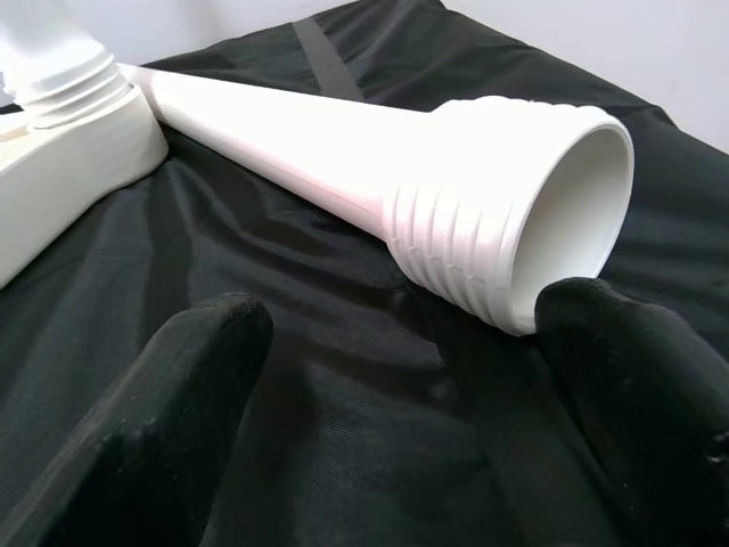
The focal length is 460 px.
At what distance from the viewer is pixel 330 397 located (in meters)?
0.112

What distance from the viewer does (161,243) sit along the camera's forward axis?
18.9cm

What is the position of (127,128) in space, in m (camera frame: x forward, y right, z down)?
(0.220, -0.114, -0.068)

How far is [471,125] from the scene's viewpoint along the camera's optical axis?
98 millimetres

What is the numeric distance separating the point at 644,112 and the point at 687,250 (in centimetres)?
7.4

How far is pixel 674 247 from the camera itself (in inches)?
4.94

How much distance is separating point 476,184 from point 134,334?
0.382 feet

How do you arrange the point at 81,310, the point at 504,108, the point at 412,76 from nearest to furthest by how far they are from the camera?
the point at 504,108 → the point at 81,310 → the point at 412,76

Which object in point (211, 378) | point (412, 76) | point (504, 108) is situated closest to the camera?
point (211, 378)

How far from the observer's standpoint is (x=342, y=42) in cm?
32.9

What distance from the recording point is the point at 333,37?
349 mm

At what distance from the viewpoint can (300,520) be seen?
9.1cm

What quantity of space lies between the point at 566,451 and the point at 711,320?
0.050 meters

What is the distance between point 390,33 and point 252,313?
0.942 feet

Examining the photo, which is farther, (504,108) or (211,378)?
(504,108)

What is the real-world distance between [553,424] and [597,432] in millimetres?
18

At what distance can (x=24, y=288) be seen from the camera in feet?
0.591

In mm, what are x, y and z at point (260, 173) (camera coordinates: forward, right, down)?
(190, -43, -40)

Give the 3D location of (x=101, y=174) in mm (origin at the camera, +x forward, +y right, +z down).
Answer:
(220, -126, -45)

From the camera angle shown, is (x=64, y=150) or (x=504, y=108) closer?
(x=504, y=108)

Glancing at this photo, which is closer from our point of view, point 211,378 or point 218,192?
point 211,378

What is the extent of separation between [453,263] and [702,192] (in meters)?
0.092

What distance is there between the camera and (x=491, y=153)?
9.1 cm
